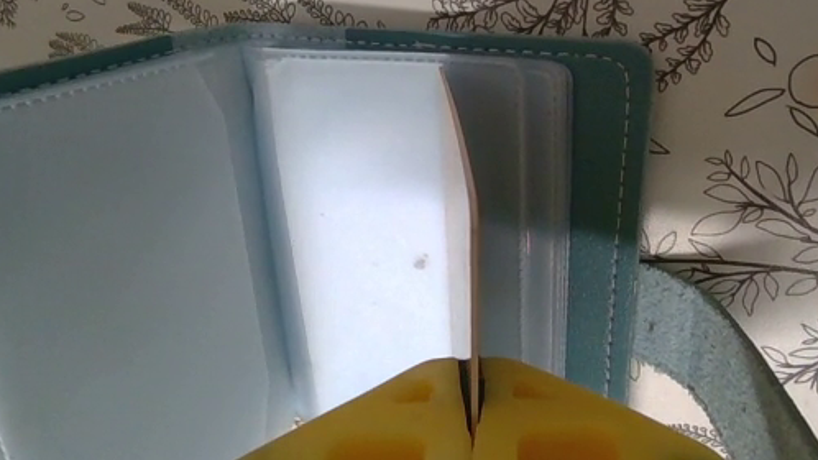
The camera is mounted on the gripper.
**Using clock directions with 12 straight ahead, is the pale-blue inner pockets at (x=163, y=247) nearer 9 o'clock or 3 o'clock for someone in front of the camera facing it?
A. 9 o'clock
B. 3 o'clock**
B. 3 o'clock

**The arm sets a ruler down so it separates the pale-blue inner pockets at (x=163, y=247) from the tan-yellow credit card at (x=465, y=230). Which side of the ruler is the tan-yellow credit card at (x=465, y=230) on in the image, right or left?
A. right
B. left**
A. right

